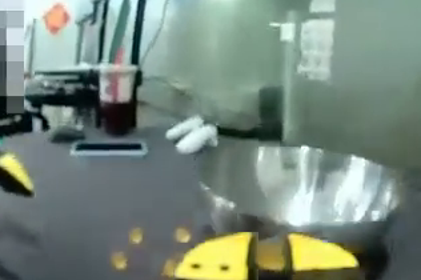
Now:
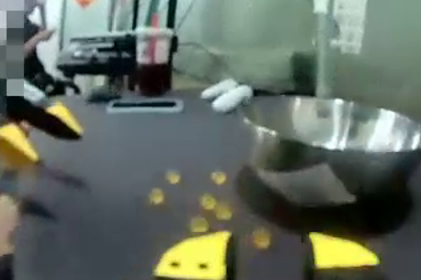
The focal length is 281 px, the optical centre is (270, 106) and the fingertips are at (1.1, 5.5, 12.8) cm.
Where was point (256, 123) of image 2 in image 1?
[214, 190]
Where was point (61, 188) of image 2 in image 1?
[24, 246]
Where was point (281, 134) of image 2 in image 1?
[240, 205]
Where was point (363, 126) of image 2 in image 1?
[331, 176]
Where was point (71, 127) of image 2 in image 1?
[23, 184]
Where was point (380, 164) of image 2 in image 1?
[350, 229]
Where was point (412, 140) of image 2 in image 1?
[384, 193]
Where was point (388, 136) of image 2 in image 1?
[358, 188]
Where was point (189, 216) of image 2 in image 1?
out of view
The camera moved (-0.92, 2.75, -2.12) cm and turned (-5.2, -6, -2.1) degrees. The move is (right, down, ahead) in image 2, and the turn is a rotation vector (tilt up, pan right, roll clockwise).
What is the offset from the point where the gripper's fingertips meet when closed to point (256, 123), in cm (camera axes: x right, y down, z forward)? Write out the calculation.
Match in image 1: (214, 190)
Lens distortion: too large to triangulate
Depth by eye ≈ 30.9 cm
Right of the camera = (x − centre x) × depth ÷ focal length = (256 − 270) × 30.9 ÷ 281 = -1.5 cm
Down from the camera = (y − centre y) × depth ÷ focal length = (123 − 106) × 30.9 ÷ 281 = 1.9 cm
Offset = (right, down, depth) − fingertips = (-1.5, 1.9, 30.9) − (1.1, 5.5, 12.8) = (-2.6, -3.6, 18.1) cm
Would closing now pinch that exact spot? no
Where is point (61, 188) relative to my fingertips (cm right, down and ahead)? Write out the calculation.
Match in image 1: (24, 246)
Lens distortion: too large to triangulate
Depth by eye ≈ 22.9 cm
Right of the camera ≈ -22.2 cm
Down from the camera ≈ 8.7 cm
Offset = (right, down, depth) − fingertips = (-22.2, 8.7, 22.9) − (1.1, 5.5, 12.8) = (-23.3, 3.2, 10.1) cm
Would closing now pinch that exact spot? no
